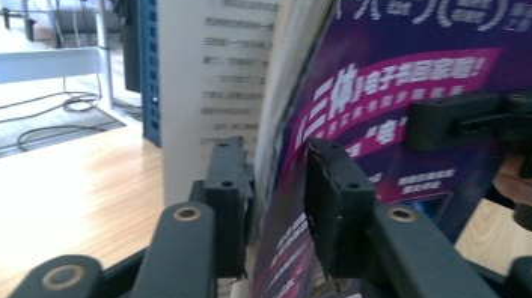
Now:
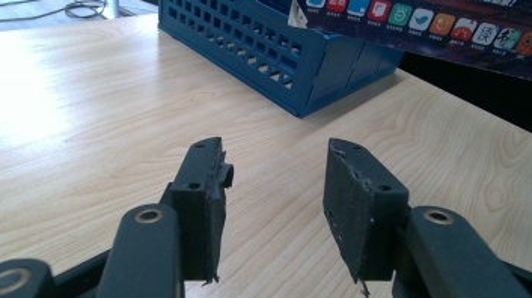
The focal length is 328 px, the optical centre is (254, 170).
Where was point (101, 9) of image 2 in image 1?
[97, 102]
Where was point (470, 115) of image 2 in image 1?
hidden
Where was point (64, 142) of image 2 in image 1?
hidden
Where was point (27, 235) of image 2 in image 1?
out of view
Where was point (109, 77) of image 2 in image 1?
[96, 194]
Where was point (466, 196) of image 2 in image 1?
hidden
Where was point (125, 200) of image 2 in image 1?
out of view
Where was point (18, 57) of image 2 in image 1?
[13, 184]
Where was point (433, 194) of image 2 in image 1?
hidden
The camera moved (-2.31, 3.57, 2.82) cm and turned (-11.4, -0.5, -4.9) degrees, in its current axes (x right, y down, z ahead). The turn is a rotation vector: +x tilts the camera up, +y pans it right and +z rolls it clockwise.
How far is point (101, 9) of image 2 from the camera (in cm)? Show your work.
Same point in image 1: (97, 102)
Lens distortion: small
Without the rotation = (97, 102) rotated by (11.4, 0.5, 4.9) degrees = (100, 16)
Disparity in y = 16 - 9 = 7 px, too small to triangulate
Depth by eye ~ 193.7 cm
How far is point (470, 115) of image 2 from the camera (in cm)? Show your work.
Same point in image 1: hidden, so can't triangulate
Depth by eye ~ 44.4 cm
